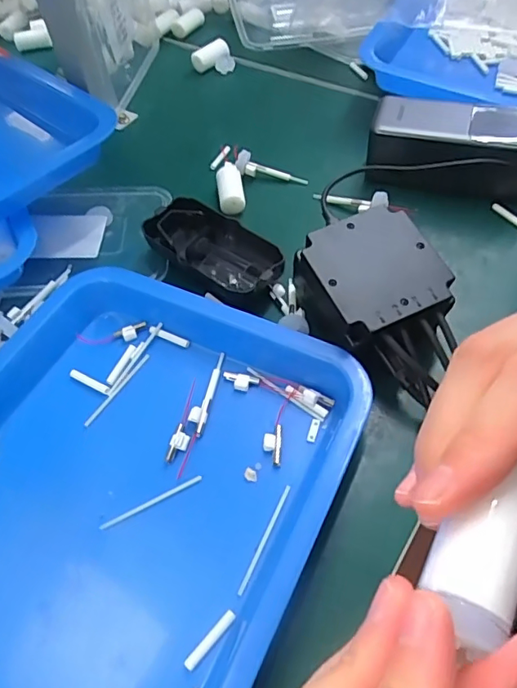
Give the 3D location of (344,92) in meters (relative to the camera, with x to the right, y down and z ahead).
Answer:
(0.087, -0.255, 0.525)

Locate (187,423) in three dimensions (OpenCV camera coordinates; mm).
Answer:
(-43, 48, 315)

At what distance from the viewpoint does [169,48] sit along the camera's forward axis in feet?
1.971

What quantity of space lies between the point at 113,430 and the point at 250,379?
3.62 inches

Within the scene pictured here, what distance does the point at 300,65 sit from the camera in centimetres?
54.5

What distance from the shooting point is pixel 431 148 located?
40.1 centimetres

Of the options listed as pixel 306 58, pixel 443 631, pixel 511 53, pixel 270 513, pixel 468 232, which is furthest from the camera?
pixel 306 58

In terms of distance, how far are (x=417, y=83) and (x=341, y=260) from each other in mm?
231

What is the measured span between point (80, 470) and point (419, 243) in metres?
0.251

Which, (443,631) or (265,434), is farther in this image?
(265,434)

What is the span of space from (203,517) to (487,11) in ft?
1.638

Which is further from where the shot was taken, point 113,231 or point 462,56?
point 462,56

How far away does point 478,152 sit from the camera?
1.265 ft

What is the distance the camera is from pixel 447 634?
0.102 metres

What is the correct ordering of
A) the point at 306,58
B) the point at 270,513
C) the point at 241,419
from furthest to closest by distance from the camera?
the point at 306,58, the point at 241,419, the point at 270,513

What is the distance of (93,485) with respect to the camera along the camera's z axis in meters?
0.318

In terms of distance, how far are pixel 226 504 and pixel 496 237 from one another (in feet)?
0.926

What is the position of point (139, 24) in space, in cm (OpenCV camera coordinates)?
(-14.1, -37.7, 60.7)

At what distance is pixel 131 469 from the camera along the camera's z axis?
317 mm

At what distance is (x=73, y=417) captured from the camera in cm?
33.3

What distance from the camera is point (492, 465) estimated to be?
11.8 cm

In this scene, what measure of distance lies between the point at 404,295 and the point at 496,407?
19.0 cm

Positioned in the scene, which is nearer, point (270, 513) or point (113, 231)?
point (270, 513)
